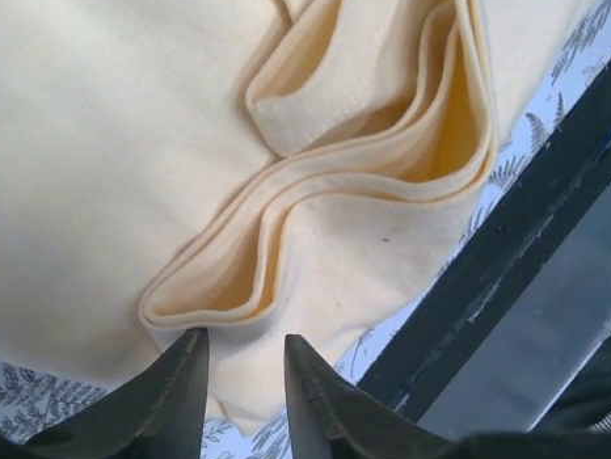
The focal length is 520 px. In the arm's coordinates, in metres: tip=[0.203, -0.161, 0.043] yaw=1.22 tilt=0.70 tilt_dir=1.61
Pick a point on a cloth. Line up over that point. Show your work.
Cloth: pixel (100, 158)
Going straight down, the gripper lands at: (224, 325)
Gap right in the picture ≈ -0.024 m
Gap up in the picture ≈ 0.055 m
Picture right, in the arm's axes = (cos(yaw), sin(yaw)) = (cos(1.22), sin(1.22)) = (0.344, 0.939)
Picture up, in the arm's axes = (-sin(yaw), cos(yaw)) = (-0.939, 0.344)
Move = gap right × picture right + gap up × picture up = -0.024 × (0.344, 0.939) + 0.055 × (-0.939, 0.344) = (-0.060, -0.004) m
New position = tip + move = (0.203, -0.161) + (-0.060, -0.004) = (0.143, -0.165) m
Distance to move = √((-0.060)² + (-0.004)²) = 0.060 m
Lined up before moving (within 0.02 m)? 0.060 ≥ 0.02, so no
